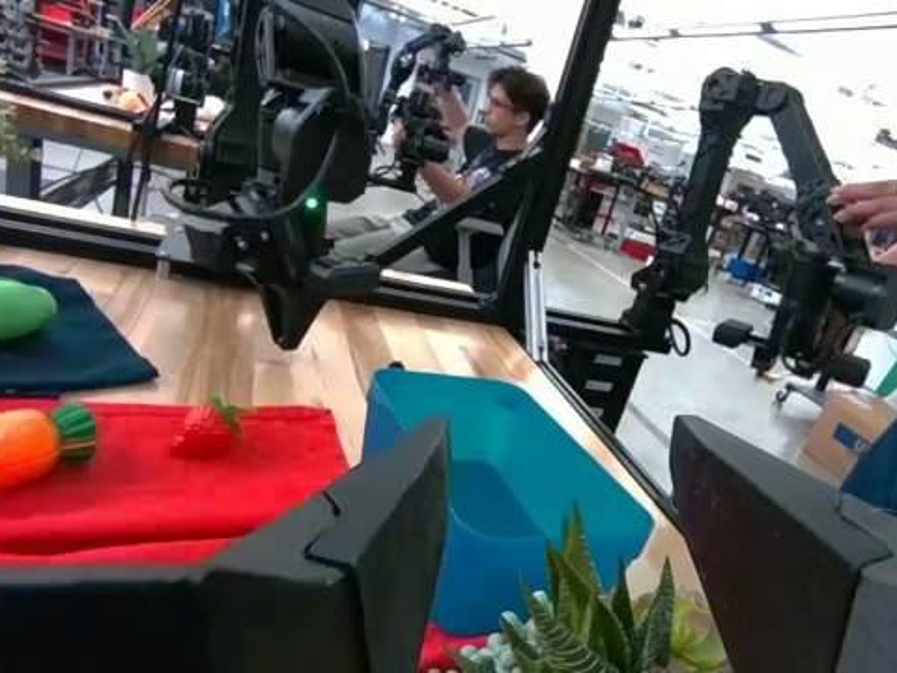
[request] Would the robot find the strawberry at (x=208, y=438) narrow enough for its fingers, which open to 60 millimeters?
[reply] Yes
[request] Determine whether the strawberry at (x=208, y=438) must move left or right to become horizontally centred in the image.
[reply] Right
